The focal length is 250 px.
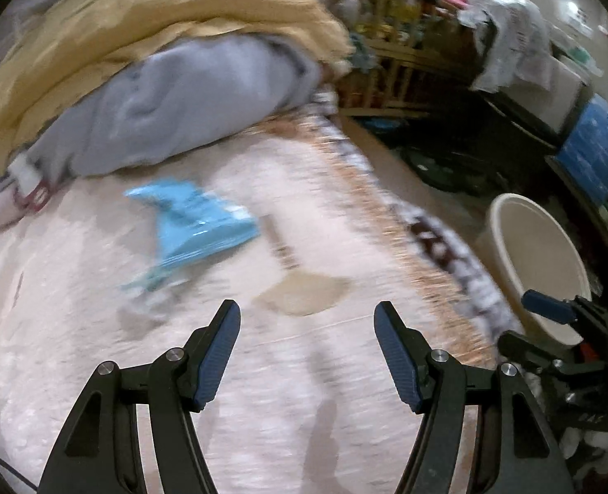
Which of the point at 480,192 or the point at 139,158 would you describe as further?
the point at 480,192

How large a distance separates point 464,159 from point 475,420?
53.74 inches

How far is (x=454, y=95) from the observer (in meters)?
0.95

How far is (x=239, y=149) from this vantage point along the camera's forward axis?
0.29 m

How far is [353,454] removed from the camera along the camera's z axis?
0.12 meters

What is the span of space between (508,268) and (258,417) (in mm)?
294

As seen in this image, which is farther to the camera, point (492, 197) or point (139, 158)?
point (492, 197)

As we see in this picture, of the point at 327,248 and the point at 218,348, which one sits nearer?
the point at 218,348

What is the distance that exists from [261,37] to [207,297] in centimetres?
30.4

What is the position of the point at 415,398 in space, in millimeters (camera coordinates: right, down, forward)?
(34, 47, 63)

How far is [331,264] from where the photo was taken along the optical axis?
0.682 feet

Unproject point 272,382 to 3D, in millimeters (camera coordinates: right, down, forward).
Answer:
(-21, 92, 154)

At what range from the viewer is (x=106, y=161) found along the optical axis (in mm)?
243

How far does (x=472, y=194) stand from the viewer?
1051 mm

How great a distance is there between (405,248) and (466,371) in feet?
0.52

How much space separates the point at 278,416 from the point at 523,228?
0.50 m

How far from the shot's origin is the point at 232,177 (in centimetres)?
26.5

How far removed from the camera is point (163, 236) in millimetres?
189

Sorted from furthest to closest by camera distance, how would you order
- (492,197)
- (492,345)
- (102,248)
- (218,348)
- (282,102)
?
(492,197), (282,102), (102,248), (492,345), (218,348)

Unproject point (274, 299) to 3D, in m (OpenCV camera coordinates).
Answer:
(-0.023, 0.041, 0.193)

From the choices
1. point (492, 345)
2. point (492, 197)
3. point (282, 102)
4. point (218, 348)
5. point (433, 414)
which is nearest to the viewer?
point (433, 414)

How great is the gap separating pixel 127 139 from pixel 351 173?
24.9cm

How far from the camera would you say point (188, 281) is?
0.660ft
